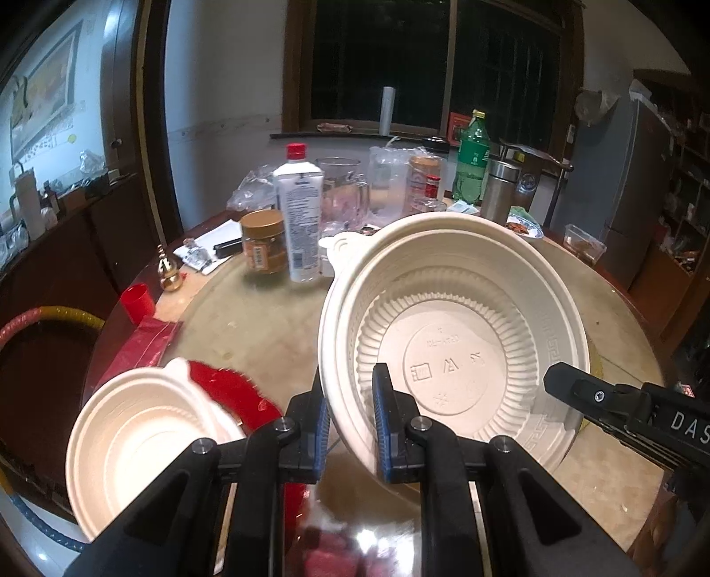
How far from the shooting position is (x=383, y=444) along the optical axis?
72mm

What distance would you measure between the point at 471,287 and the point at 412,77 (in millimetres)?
1614

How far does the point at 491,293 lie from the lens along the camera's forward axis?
156 mm

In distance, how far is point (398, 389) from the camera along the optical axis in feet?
0.44

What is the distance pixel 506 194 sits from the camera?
455 millimetres

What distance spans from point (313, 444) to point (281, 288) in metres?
0.36

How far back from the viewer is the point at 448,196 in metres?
0.83

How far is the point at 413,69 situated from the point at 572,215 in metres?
1.30

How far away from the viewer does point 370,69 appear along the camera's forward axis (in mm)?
1135

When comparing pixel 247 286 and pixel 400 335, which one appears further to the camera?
pixel 247 286

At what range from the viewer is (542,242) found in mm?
637

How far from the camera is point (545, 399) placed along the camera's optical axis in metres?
0.12

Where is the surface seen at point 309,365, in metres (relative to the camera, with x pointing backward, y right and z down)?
(-0.309, -0.049, 0.076)

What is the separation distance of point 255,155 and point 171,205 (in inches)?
23.12

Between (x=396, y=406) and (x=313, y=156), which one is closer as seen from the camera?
(x=396, y=406)

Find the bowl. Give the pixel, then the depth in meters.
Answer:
(453, 351), 0.147 meters

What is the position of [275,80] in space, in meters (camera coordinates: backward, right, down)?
(-1.079, -0.415, -1.191)

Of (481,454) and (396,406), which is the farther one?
(396,406)
